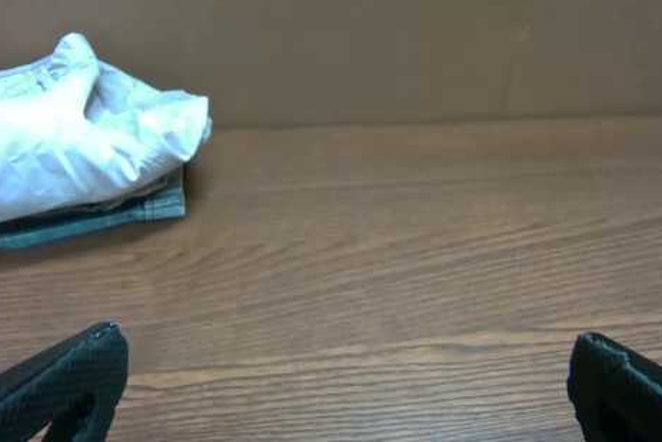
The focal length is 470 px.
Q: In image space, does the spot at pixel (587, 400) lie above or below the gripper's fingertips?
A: below
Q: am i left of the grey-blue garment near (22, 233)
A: nope
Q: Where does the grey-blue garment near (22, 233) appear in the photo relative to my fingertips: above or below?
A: above
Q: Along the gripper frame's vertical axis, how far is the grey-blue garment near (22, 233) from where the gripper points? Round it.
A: down by 13 centimetres
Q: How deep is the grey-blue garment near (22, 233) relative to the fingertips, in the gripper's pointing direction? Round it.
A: 25 centimetres
